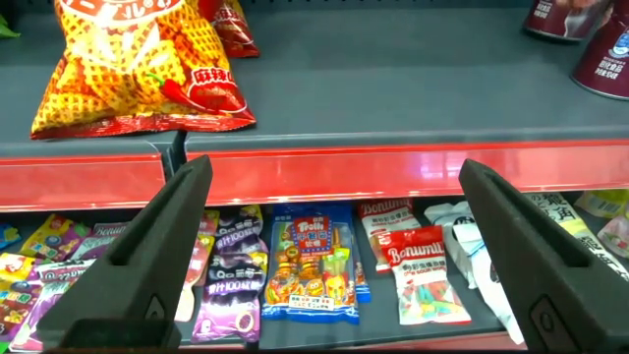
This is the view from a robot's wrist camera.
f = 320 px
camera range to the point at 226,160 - 8.6 inches.
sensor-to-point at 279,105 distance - 9.9 inches.
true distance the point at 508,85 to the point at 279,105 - 8.1 inches.
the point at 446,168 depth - 9.3 inches.
